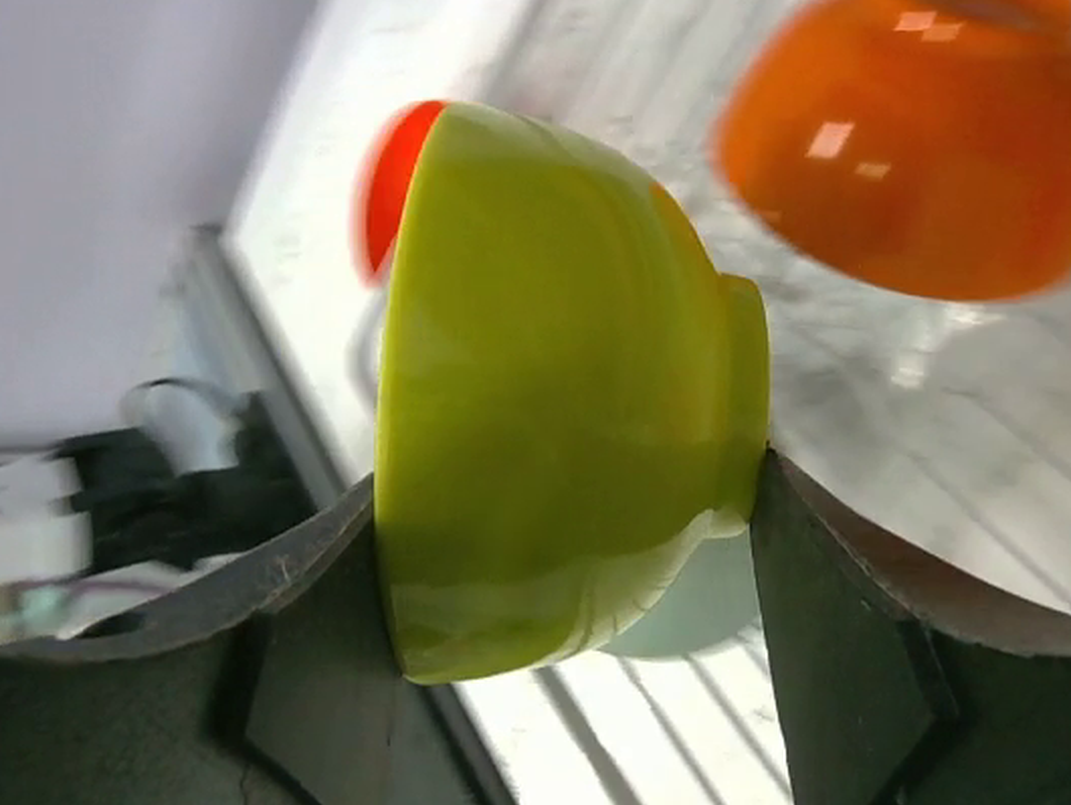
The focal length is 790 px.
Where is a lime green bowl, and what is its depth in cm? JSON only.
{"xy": [570, 419], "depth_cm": 11.0}
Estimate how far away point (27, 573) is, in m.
0.452
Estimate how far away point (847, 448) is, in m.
0.314
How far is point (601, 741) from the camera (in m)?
0.388
